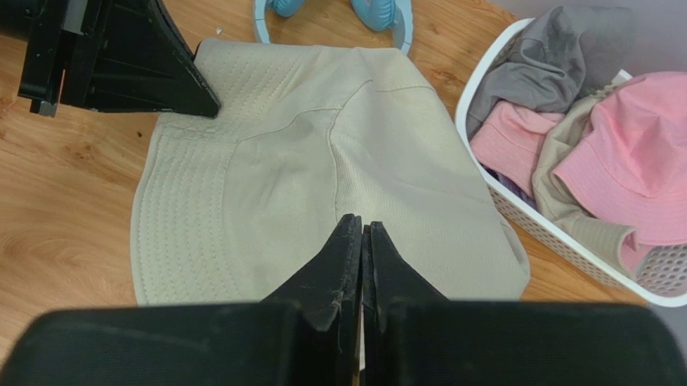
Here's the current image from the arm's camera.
Query: Please compare the point at column 19, row 271 and the white basket near column 661, row 267 and say which is nearer to the camera.
Result: the point at column 19, row 271
Query: Please compare the point at column 403, row 295 and the point at column 534, row 130 and say which is nearer to the camera.
Result: the point at column 403, row 295
Query: Please compare the point at column 613, row 136 and the point at column 72, row 330 and say which is nearer to the camera.
Result: the point at column 72, row 330
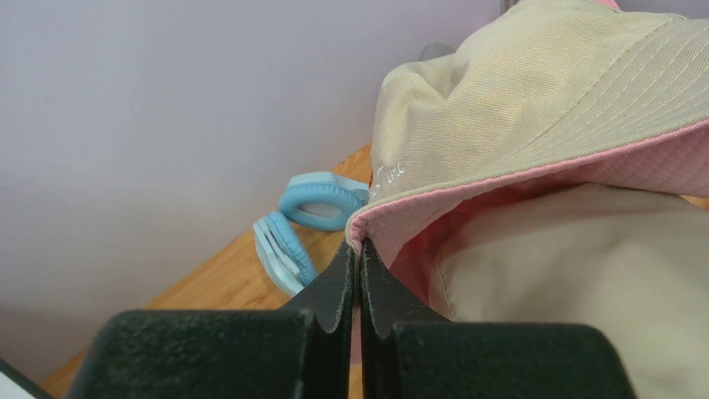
Query: Please compare the point at column 653, row 60 and the point at column 293, row 51 and say which is nearer to the camera.
Result: the point at column 653, row 60
Query: Please compare the point at column 143, row 301 and the point at column 206, row 80 and say which is nearer to the camera.
Result: the point at column 206, row 80
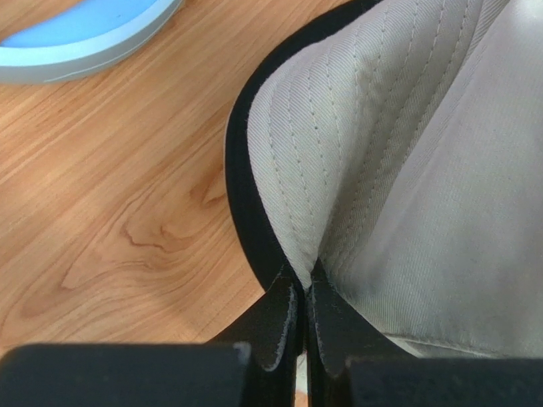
Query: Please compare the point at column 107, row 198 and the point at column 486, row 216 and say which is nearer to the camera.
Result: the point at column 486, row 216
Query: Please compare the point at column 374, row 96 and the point at column 58, row 248 and say which is nearer to the camera.
Result: the point at column 374, row 96
